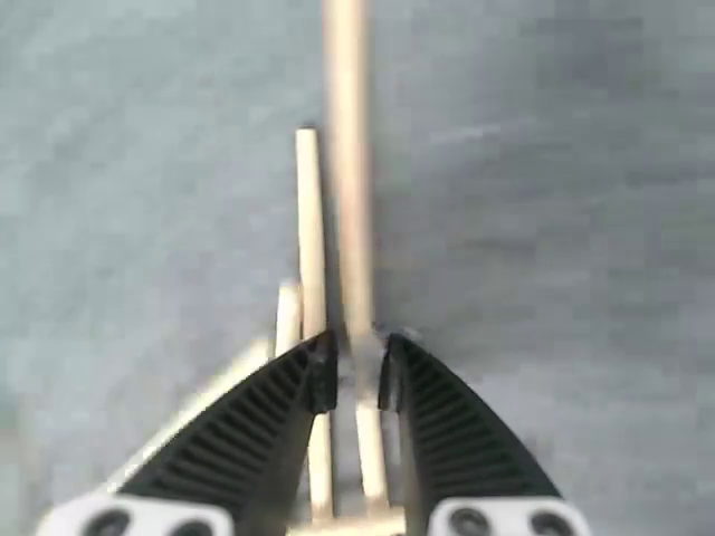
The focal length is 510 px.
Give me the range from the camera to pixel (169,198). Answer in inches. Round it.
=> 6 in
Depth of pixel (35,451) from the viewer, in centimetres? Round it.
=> 18 cm
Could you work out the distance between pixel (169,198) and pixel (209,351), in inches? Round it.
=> 2 in
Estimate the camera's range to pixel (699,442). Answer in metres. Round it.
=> 0.14 m
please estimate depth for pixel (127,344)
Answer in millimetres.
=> 168 mm
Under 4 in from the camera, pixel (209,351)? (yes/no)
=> no
